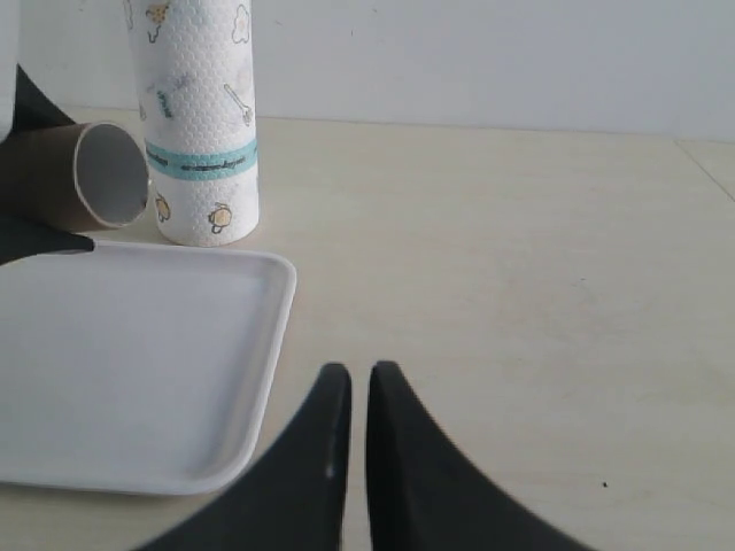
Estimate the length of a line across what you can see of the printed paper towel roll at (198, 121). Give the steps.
True span ≈ 7.7 cm
Edges: (143, 124), (254, 118)
Span in pixels = sqrt((254 - 143)^2 + (124 - 118)^2) = 111 px
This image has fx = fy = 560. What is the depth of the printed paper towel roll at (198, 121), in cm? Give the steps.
Depth = focal length * true span / span in pixels = 560 * 7.7 / 111 = 38.8 cm
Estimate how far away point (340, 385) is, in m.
0.10
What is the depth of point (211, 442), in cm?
30.3
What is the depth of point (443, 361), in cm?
35.9
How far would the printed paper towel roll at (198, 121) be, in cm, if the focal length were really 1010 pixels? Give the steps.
Depth = focal length * true span / span in pixels = 1010 * 7.7 / 111 = 70.1 cm
